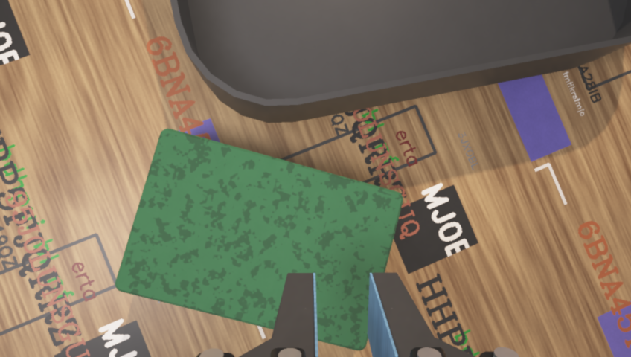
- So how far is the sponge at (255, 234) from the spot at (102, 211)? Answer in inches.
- About 2.9 inches apart.
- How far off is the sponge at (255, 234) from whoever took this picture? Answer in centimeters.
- Depth: 16.4 centimeters.
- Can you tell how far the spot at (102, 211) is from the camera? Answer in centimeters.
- I'd estimate 18.8 centimeters.
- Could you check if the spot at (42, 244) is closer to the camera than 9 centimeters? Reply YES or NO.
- NO.
